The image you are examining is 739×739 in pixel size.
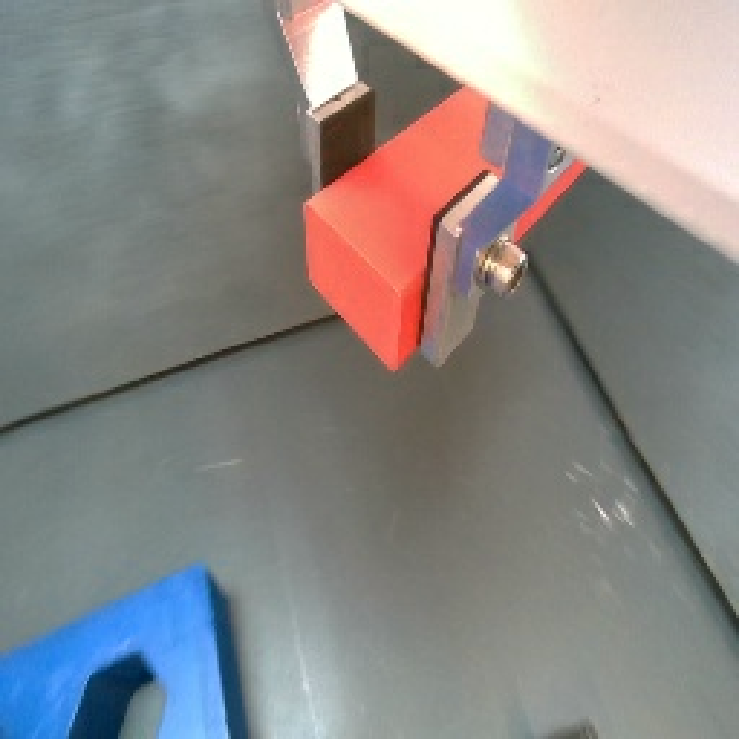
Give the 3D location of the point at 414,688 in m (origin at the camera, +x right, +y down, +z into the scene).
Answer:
(0.030, 0.135, 0.255)

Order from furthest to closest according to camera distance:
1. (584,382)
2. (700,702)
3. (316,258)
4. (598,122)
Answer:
(584,382) > (700,702) > (316,258) > (598,122)

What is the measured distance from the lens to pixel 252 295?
1.130 feet

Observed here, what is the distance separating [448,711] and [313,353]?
20.5cm

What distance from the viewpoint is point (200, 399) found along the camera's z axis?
0.336 metres

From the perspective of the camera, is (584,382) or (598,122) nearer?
(598,122)

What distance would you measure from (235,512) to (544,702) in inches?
8.06

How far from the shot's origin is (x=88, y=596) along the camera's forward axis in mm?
275

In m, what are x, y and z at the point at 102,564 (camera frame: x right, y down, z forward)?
(-0.164, 0.091, 0.283)

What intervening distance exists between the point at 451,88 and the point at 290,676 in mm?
332

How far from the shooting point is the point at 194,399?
33.6 centimetres

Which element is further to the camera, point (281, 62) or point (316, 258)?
point (281, 62)

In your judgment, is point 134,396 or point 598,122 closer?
point 598,122

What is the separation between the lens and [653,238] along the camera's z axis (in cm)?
32.7

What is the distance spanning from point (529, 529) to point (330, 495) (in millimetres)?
133

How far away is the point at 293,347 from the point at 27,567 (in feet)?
0.669

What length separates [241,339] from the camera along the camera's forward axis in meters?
0.349

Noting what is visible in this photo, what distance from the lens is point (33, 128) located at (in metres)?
0.291

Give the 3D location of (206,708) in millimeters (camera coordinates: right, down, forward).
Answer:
(-71, 116, 207)

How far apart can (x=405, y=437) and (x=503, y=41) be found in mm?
263

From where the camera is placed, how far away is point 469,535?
294 mm

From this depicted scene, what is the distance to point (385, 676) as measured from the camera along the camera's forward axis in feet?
0.845

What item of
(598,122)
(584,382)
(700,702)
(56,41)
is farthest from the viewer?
(584,382)
